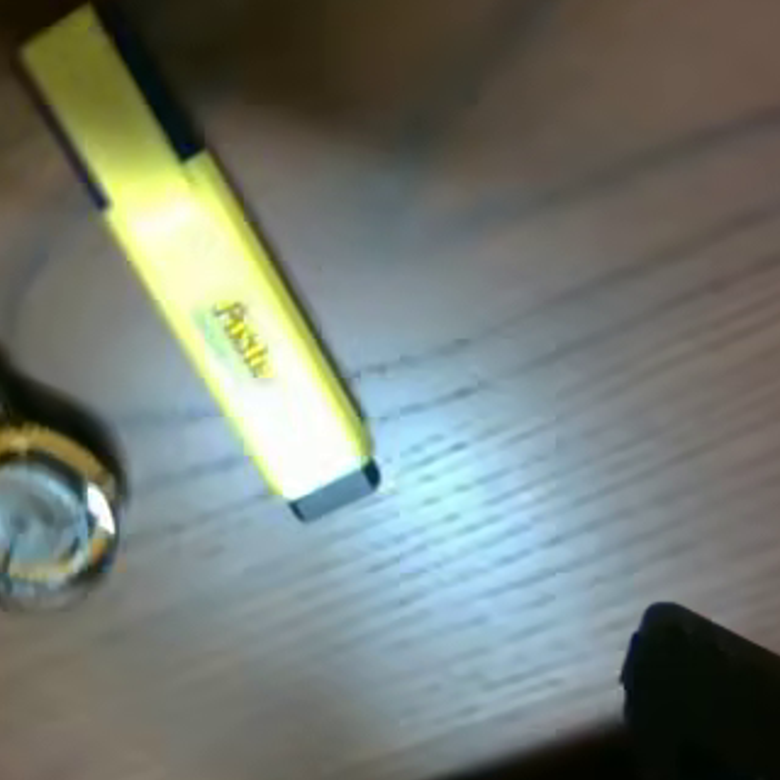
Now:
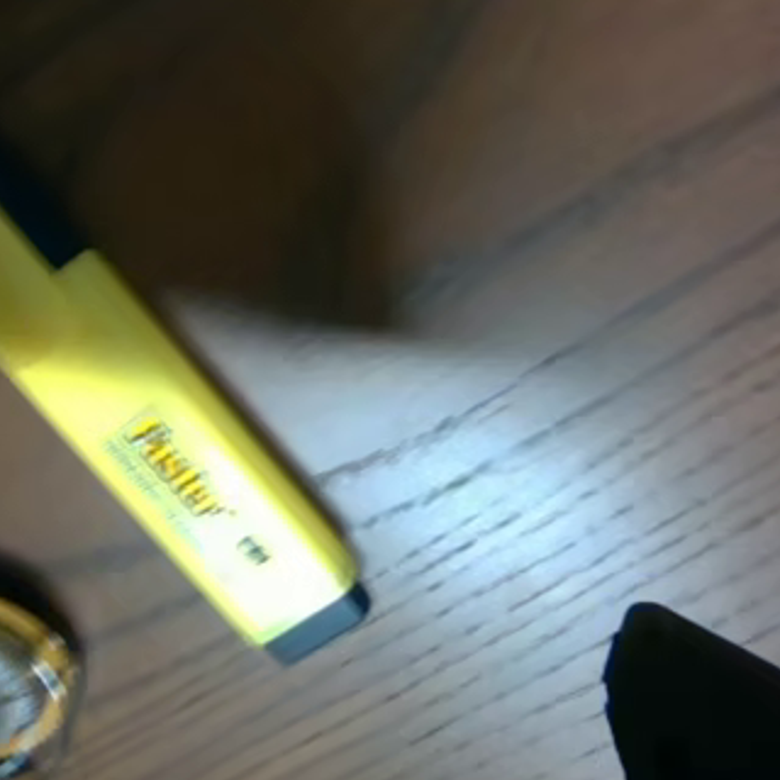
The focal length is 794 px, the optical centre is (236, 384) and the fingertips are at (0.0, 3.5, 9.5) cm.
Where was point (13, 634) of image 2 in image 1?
[75, 472]
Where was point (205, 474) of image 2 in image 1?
[269, 351]
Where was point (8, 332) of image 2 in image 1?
[131, 209]
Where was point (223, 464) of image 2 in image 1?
[283, 348]
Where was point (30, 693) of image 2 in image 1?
[85, 522]
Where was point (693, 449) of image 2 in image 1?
[651, 391]
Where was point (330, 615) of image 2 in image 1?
[346, 486]
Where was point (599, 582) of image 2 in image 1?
[558, 492]
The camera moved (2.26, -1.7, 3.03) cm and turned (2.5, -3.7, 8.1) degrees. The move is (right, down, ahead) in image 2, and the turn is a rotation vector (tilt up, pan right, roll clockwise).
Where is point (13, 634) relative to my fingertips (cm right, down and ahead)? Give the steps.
In image 1: (75, 472)
Lens distortion: small
With the camera's turn undone = (75, 472) rotated by (-2.5, 3.7, -8.1) degrees = (143, 524)
Disparity in x = 143 - 13 = 130 px
Pixels from centre = 143 - 236 = -93 px
Depth = (focal length × move right - pixels from centre × move ahead) / disparity = (794 × 2.26 - (-93) × 3.03) / 130 = (1794.44 - (-281.79)) / 130 = 2076.23 / 130 = 16.0 cm
Right of the camera = (x - centre x) × depth / focal length = (13 - 236) × 16.0 / 794 = -4.5 cm
Down from the camera = (y - centre y) × depth / focal length = (634 - 384) × 16.0 / 794 = 5.0 cm
Offset = (right, down, depth) - fingertips = (-4.5, 5.0, 16.0) - (0.0, 3.5, 9.5) = (-4.5, 1.5, 6.5) cm
Between the fingers? no
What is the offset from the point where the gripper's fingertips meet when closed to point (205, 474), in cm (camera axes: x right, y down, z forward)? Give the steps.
In image 1: (269, 351)
Lens distortion: small
With the camera's turn undone = (269, 351) rotated by (-2.5, 3.7, -8.1) degrees = (318, 378)
Disparity in x = 318 - 205 = 113 px
Pixels from centre = 318 - 236 = 82 px
Depth = (focal length × move right - pixels from centre × move ahead) / disparity = (794 × 2.26 - 82 × 3.03) / 113 = (1794.44 - 248.46) / 113 = 1545.98 / 113 = 13.7 cm
Right of the camera = (x - centre x) × depth / focal length = (205 - 236) × 13.7 / 794 = -0.5 cm
Down from the camera = (y - centre y) × depth / focal length = (474 - 384) × 13.7 / 794 = 1.6 cm
Offset = (right, down, depth) - fingertips = (-0.5, 1.6, 13.7) - (0.0, 3.5, 9.5) = (-0.5, -1.9, 4.2) cm
Between the fingers? no
